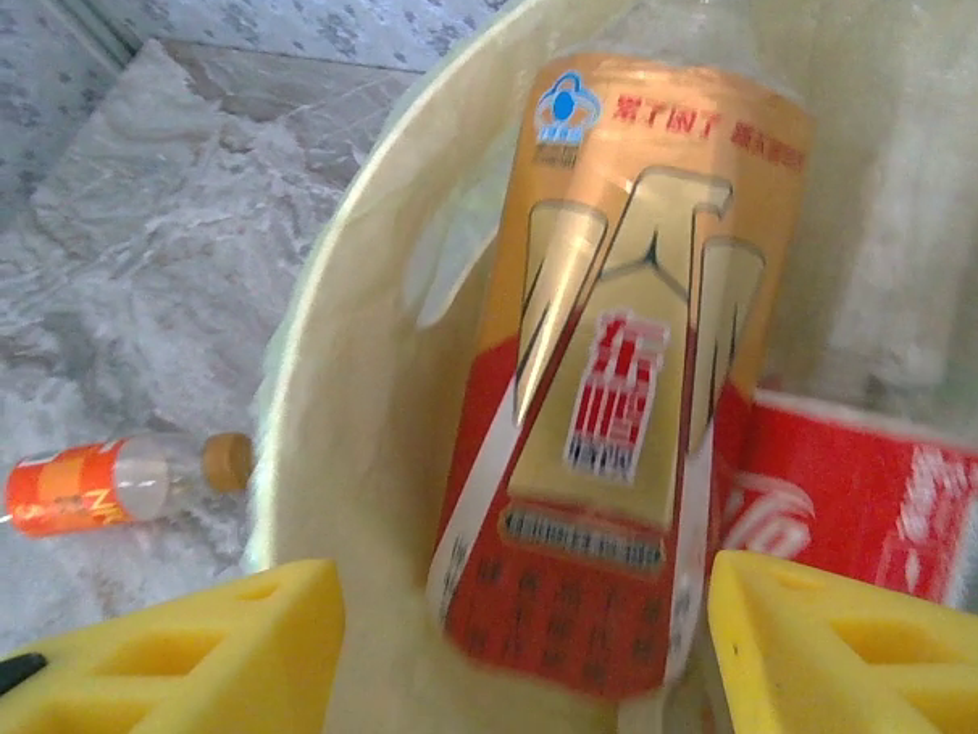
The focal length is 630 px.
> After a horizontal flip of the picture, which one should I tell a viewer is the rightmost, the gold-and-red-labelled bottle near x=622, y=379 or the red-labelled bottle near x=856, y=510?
the gold-and-red-labelled bottle
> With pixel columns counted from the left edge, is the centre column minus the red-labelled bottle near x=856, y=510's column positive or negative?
negative
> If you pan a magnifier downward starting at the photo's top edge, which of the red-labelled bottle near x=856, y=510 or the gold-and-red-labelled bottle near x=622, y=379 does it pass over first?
the gold-and-red-labelled bottle
